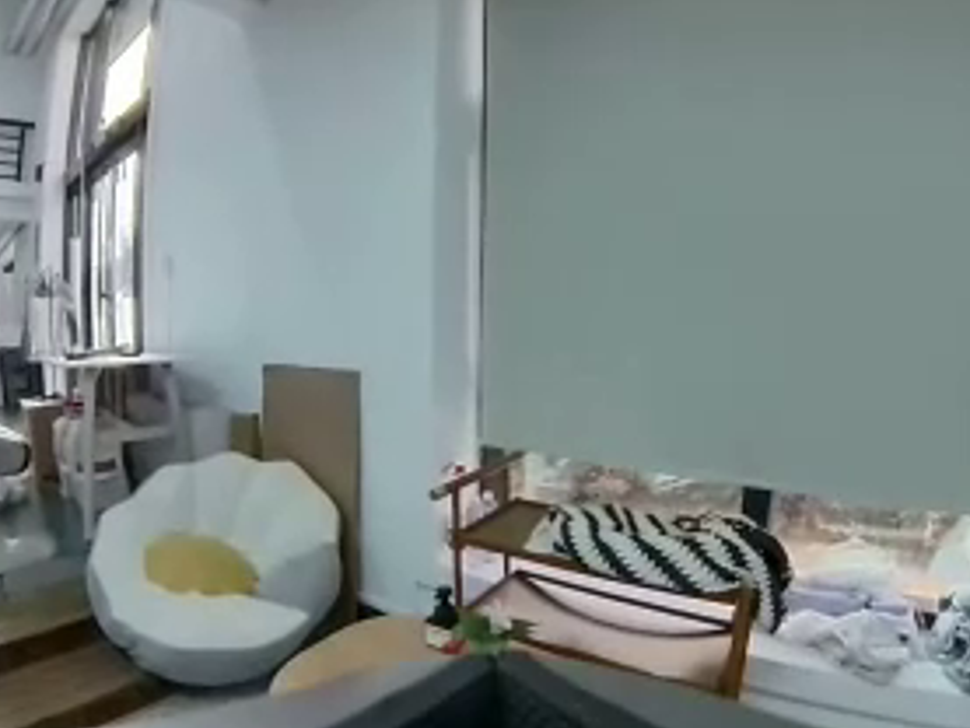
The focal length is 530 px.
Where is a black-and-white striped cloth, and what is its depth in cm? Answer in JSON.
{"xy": [695, 554], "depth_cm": 94.4}
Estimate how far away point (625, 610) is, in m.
1.33
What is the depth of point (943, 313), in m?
1.02
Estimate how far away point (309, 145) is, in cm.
183.0
